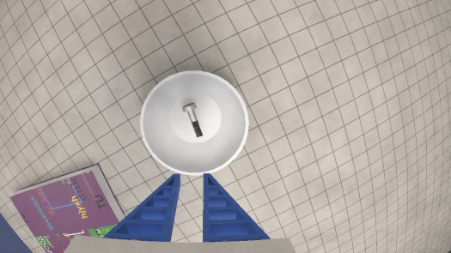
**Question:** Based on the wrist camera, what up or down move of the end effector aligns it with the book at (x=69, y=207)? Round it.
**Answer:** down by 0.10m

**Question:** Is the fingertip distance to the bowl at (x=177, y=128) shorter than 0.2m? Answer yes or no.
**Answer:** yes

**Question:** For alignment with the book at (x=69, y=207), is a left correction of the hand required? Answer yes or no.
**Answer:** yes

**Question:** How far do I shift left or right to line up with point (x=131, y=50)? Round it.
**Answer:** left by 0.07m

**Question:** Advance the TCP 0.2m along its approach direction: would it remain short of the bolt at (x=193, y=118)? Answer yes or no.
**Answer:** no

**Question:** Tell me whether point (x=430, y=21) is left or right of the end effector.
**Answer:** right

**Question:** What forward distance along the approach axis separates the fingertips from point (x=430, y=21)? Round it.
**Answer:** 0.10m

